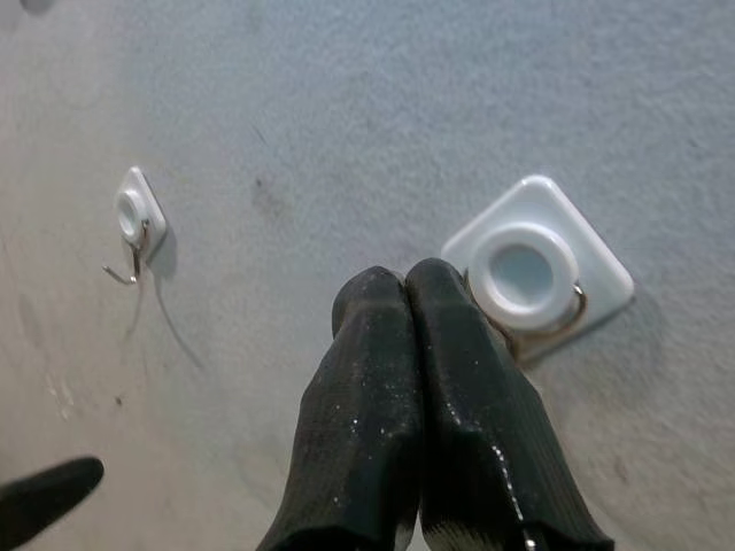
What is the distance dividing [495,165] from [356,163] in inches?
2.06

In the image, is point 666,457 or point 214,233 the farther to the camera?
point 214,233

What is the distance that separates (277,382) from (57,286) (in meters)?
0.25

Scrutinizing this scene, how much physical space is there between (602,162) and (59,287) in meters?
0.39

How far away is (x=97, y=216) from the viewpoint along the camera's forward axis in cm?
28.9

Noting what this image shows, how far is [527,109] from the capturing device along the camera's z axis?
12.7 centimetres

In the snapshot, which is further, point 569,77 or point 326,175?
point 326,175

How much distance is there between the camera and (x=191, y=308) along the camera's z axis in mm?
254

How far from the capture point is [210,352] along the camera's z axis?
25.3cm

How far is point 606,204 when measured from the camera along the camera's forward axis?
12.0cm

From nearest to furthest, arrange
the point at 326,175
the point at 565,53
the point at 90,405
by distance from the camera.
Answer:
the point at 565,53 < the point at 326,175 < the point at 90,405

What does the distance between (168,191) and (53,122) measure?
127mm

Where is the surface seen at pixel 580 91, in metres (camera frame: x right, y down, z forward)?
(0.054, -0.047, 0.118)

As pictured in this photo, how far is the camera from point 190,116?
0.22m

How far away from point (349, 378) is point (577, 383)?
98mm

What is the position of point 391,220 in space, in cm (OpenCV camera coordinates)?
(0.8, -1.9, 16.3)

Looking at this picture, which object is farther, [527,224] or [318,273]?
[318,273]

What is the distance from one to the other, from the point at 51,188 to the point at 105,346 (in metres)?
0.12

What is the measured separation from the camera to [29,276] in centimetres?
40.3

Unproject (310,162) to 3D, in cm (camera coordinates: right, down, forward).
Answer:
(-2.3, -4.3, 18.0)

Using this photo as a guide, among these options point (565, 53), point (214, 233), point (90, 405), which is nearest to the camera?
point (565, 53)

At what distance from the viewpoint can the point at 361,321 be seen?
2.74 inches

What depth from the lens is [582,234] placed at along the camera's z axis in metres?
0.12
